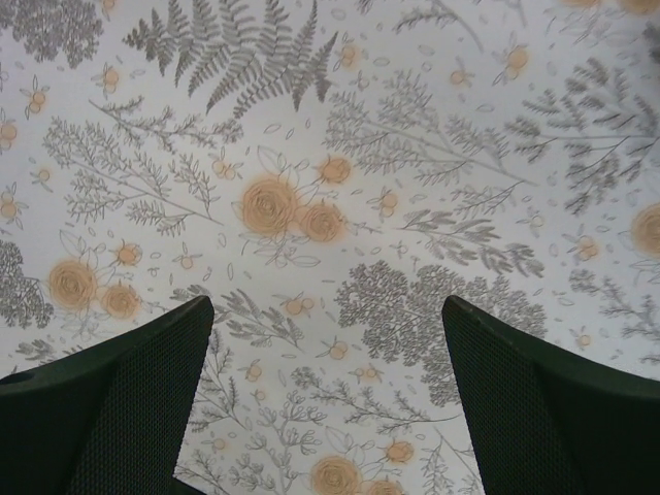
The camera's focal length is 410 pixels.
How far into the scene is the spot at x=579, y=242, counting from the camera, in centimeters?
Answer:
About 28.7 cm
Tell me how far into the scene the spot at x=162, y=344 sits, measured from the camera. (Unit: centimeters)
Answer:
About 10.5 cm
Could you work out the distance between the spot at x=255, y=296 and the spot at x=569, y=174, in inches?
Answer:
About 9.6 in
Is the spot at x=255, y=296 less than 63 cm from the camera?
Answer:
Yes
